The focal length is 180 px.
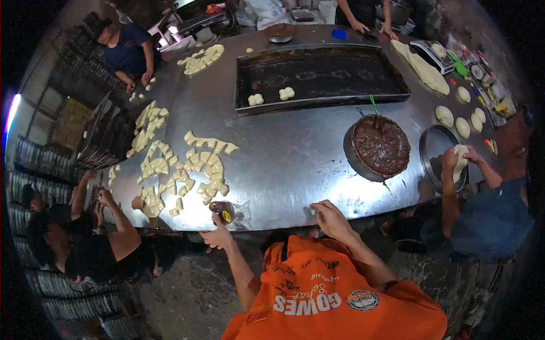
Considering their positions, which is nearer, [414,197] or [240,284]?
[240,284]

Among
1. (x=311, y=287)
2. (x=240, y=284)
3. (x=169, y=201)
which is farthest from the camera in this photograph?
(x=169, y=201)

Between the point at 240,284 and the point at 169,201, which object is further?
the point at 169,201

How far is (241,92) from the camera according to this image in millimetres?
740

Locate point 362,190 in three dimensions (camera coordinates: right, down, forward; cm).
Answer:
(31.6, 5.8, 56.0)

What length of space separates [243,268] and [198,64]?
1.115 m

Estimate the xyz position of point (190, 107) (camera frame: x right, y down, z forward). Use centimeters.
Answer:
(-42.2, -34.2, 77.3)

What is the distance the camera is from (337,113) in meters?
0.653

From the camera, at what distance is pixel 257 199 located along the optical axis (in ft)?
1.989

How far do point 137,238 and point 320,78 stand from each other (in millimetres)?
1041

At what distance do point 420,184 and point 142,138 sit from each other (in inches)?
54.82

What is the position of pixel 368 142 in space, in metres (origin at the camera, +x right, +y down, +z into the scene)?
(0.340, -0.112, 0.552)

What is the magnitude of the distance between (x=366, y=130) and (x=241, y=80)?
2.008 feet

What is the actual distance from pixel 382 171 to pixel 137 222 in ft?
3.609

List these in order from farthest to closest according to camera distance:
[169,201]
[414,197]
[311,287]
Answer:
[169,201], [414,197], [311,287]

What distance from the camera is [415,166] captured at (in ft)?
1.755

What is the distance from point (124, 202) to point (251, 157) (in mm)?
788

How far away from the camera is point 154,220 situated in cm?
65.0

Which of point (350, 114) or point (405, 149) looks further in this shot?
point (350, 114)

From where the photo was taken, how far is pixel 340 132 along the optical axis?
0.627m

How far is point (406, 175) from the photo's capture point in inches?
21.11

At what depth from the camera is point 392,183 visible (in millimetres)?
541

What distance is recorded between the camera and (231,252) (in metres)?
0.475
